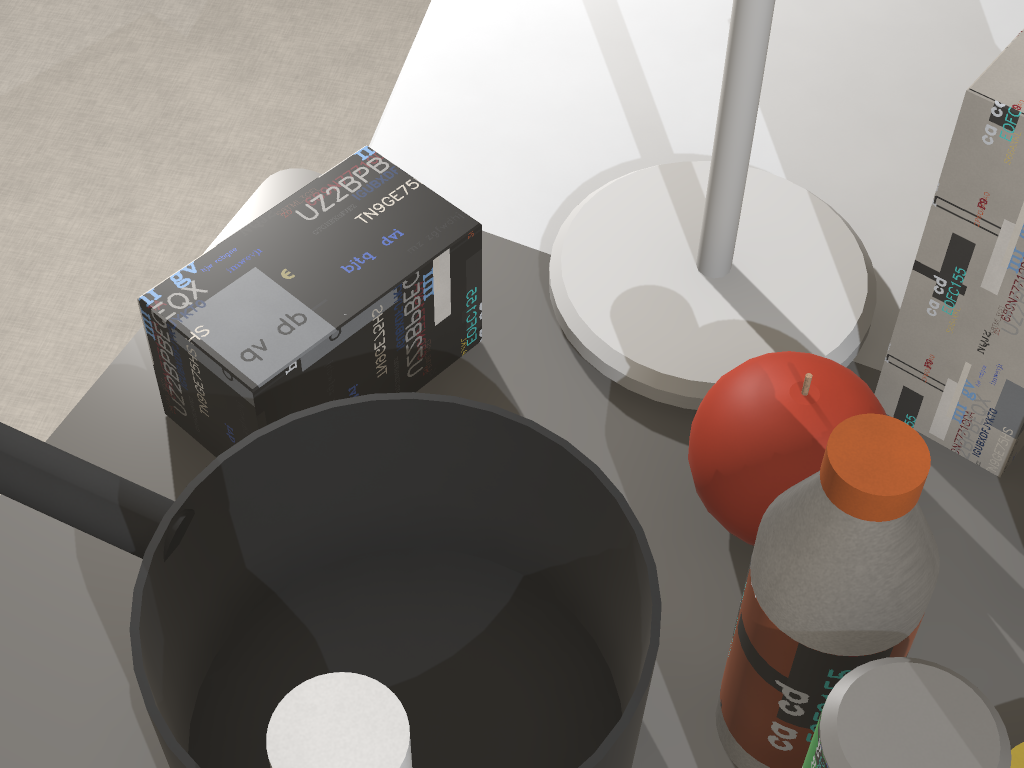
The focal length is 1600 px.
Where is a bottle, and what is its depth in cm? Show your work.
Pixel: (828, 589)
Edge pixels: (747, 576), (922, 617)
Size in the image = sqrt((922 - 747)**2 + (617 - 576)**2) = 180 px
Physical size ~ 5.5 cm
Distance from the camera = focal length * physical size / size in the image = 1600 * 5.5 / 180 = 48.9 cm
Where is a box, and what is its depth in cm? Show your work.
Pixel: (317, 303)
Edge pixels: (168, 416), (469, 216)
Size in the image = sqrt((469 - 168)**2 + (416 - 216)**2) = 361 px
Physical size ~ 15.2 cm
Distance from the camera = focal length * physical size / size in the image = 1600 * 15.2 / 361 = 67.4 cm
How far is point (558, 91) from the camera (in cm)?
82.0
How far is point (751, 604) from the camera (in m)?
0.519
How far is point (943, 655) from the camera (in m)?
0.614
